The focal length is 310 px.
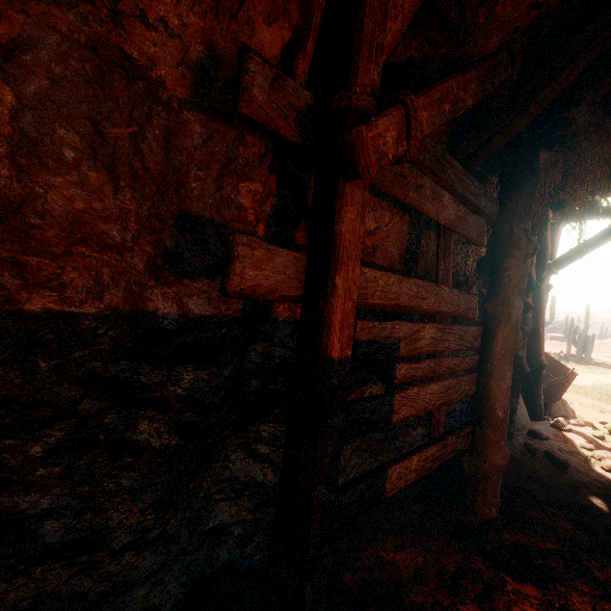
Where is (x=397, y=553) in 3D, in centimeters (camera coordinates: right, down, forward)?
(81, 218, 271)

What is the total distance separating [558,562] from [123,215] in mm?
4028

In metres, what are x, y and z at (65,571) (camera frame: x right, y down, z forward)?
(-1.17, 1.29, 1.50)

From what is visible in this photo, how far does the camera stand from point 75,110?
1096 millimetres

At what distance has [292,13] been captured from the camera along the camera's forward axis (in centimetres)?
126

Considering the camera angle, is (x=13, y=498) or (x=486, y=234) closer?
(x=13, y=498)

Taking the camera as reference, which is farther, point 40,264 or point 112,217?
point 112,217

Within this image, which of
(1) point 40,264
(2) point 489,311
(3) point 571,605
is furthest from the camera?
(2) point 489,311

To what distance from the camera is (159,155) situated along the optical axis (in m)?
1.33

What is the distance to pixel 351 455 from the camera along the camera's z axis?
3291mm

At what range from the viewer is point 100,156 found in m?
1.18

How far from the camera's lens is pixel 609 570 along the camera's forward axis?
2.58m

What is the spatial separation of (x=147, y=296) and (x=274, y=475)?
1720 millimetres

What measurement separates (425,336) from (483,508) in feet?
6.92

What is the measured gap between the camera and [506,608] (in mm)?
2131

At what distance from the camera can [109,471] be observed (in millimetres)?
1542

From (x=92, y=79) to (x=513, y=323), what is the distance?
3.50m

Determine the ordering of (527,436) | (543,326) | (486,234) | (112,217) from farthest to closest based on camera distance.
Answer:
(543,326) → (527,436) → (486,234) → (112,217)

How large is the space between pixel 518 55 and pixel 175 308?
8.79 feet

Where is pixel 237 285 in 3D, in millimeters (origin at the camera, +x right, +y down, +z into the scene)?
(-268, -77, 1218)

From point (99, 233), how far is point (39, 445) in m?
0.93

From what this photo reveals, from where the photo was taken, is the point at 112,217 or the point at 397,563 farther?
the point at 397,563

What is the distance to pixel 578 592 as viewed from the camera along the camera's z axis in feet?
7.45
